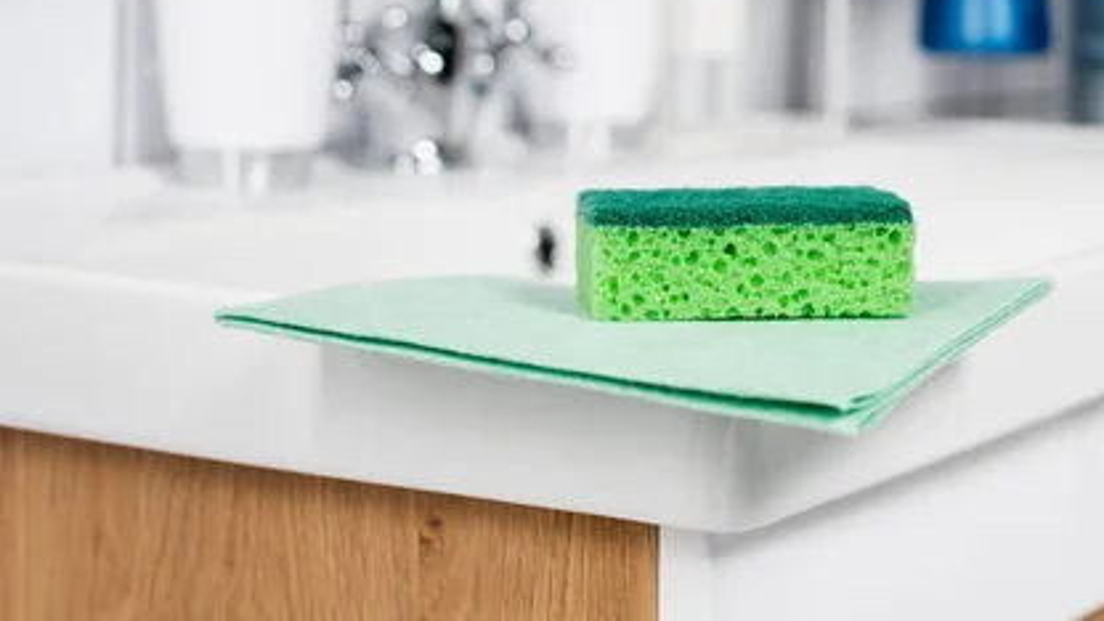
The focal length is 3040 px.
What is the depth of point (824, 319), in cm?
94.0
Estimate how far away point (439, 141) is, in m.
1.35
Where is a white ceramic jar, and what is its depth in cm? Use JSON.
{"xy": [248, 54], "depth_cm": 123.6}
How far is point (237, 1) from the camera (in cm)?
123.0
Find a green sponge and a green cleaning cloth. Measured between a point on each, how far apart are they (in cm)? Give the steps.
Green sponge: at (744, 253), depth ≈ 93.5 cm
Green cleaning cloth: at (656, 356), depth ≈ 89.2 cm
Difference across the image ≈ 3.8 cm
Depth difference = 93.5 - 89.2 = 4.3 cm
Distance = sqrt(difference across the image^2 + depth difference^2) = sqrt(3.8^2 + 4.3^2) = 5.7 cm
